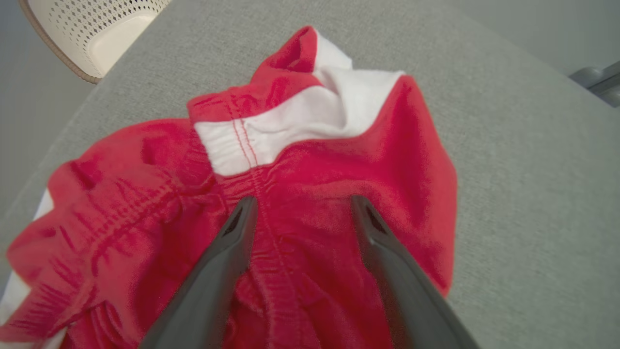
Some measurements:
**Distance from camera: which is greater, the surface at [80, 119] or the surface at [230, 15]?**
surface at [230, 15]

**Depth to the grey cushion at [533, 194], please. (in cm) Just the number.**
16.5

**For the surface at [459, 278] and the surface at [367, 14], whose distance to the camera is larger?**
surface at [367, 14]

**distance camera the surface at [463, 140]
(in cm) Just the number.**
16.5

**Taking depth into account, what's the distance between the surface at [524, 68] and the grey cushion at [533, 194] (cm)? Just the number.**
12.8

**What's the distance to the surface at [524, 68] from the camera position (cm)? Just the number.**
20.9

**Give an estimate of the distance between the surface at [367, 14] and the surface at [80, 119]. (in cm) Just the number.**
21.4

